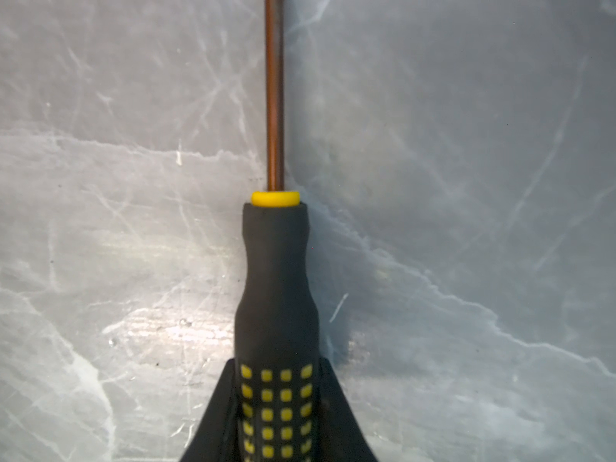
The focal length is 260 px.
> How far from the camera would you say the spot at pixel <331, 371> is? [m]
About 0.080m.
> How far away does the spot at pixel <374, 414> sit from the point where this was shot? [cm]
That's 10.5cm.
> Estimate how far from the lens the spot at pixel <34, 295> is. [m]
Its depth is about 0.091m.
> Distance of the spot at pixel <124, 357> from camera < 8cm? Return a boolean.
false
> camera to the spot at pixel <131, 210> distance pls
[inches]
Roughly 3.3in.
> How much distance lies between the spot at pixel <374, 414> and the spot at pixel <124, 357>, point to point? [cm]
They're about 10.0cm apart.
